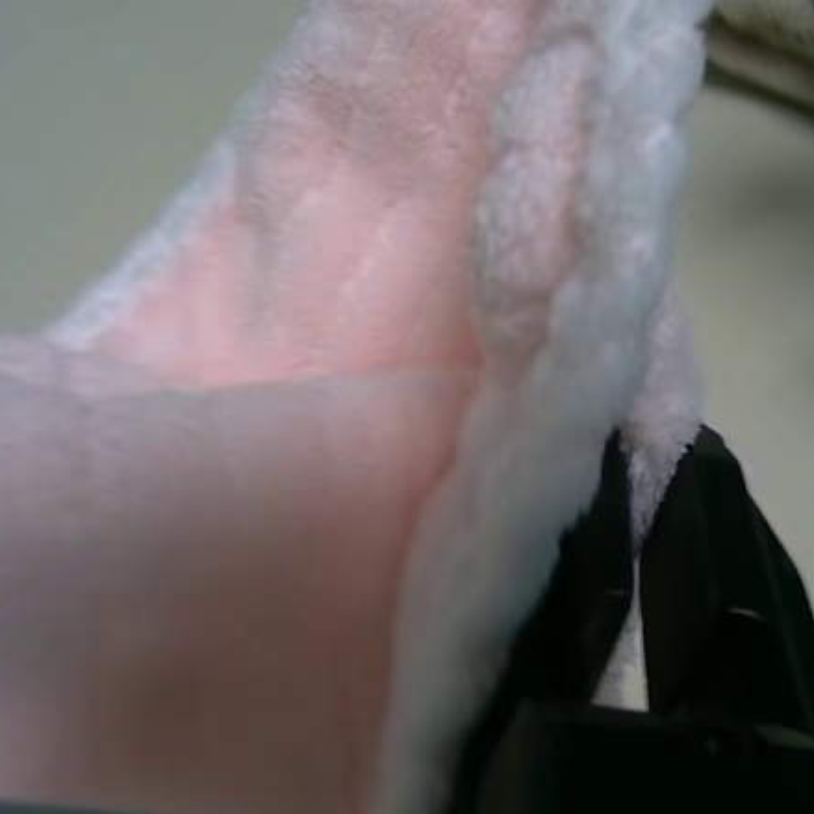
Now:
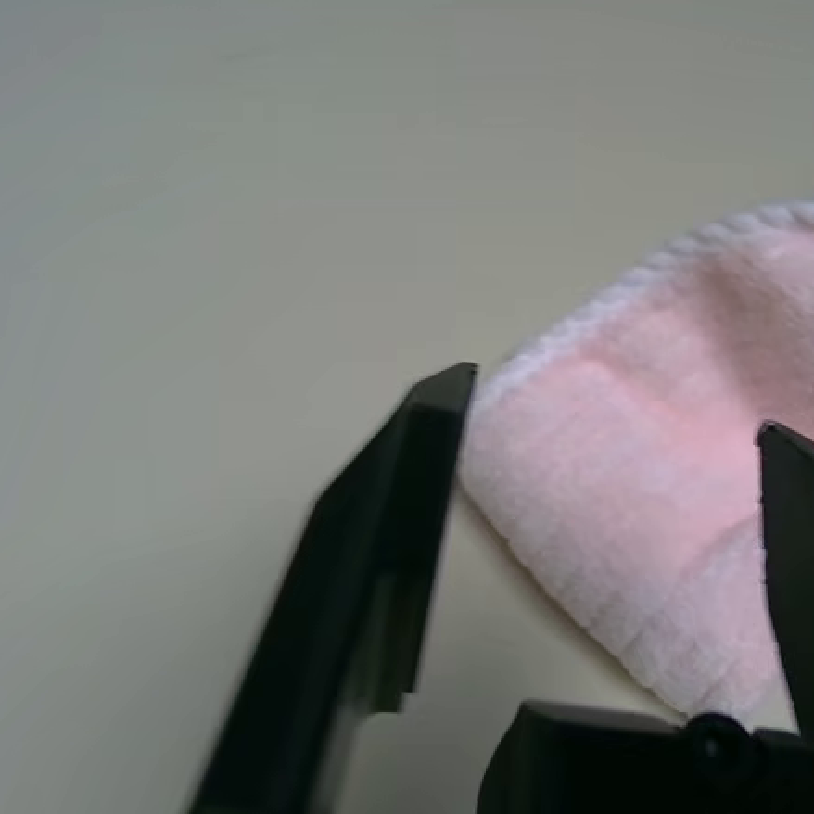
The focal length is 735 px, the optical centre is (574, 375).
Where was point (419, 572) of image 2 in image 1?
on the gripper
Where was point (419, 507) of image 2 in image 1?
on the gripper
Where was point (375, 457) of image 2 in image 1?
on the gripper
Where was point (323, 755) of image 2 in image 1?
on the gripper
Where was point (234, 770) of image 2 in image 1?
on the gripper
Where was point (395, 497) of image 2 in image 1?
on the gripper
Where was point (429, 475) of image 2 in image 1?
on the gripper
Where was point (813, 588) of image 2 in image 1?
on the gripper
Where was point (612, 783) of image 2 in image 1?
on the gripper
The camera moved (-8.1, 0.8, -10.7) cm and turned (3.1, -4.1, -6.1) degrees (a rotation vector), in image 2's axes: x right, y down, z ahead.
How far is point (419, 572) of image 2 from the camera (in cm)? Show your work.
In image 1: it moves with the camera, so can't triangulate
Depth by eye ~ 8.1 cm
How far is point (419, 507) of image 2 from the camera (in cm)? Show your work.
In image 1: it moves with the camera, so can't triangulate
Depth by eye ~ 8.5 cm
